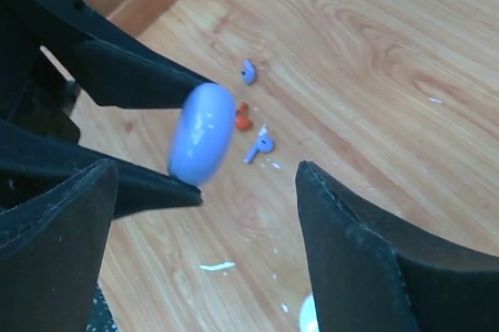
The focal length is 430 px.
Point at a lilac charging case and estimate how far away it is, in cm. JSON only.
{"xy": [206, 123], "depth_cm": 18.1}
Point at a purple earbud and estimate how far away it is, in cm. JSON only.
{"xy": [265, 143], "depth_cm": 41.5}
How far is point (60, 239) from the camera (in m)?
0.098
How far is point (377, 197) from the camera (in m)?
0.356
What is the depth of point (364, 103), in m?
0.402
